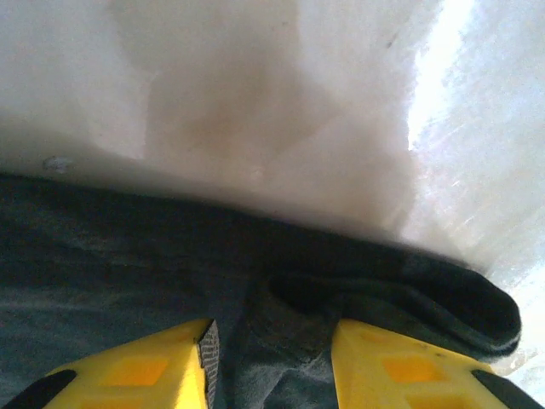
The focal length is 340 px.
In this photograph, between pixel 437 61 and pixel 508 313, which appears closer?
pixel 437 61

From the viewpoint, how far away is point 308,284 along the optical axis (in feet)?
0.262

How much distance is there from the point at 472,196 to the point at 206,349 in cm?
6.9

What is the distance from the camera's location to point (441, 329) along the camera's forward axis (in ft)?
0.259

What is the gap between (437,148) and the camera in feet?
0.207

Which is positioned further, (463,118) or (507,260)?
(507,260)

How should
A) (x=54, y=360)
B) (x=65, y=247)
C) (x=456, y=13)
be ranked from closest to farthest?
1. (x=456, y=13)
2. (x=65, y=247)
3. (x=54, y=360)

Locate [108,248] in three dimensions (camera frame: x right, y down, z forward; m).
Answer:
(-0.036, 0.009, 0.074)

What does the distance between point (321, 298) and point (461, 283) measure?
0.034 m

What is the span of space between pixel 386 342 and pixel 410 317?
10mm

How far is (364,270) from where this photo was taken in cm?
8.0

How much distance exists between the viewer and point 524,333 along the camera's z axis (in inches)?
4.26

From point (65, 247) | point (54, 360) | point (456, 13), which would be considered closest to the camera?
point (456, 13)

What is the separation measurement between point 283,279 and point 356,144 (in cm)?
3.6

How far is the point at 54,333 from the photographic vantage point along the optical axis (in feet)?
0.289

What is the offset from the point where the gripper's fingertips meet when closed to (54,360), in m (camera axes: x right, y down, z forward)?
(-0.064, 0.009, 0.003)

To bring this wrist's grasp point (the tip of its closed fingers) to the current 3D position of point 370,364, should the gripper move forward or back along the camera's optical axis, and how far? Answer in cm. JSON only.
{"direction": "back", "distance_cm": 2.8}

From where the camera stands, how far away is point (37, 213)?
6.9cm

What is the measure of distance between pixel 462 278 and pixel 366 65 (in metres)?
0.057

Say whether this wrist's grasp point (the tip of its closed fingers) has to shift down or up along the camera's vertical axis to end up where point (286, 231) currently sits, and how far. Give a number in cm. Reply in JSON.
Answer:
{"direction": "up", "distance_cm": 3.0}

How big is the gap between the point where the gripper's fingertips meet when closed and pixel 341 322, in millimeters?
20

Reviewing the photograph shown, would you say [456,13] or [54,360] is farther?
[54,360]

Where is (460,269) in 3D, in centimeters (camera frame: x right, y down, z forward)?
(4.5, 1.5, 8.1)

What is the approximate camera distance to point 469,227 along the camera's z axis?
0.077 metres

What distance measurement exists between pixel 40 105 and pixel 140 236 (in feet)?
0.102

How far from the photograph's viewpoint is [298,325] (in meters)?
0.080

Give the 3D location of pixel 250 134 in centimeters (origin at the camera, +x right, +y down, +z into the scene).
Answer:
(-0.4, -1.4, 6.1)
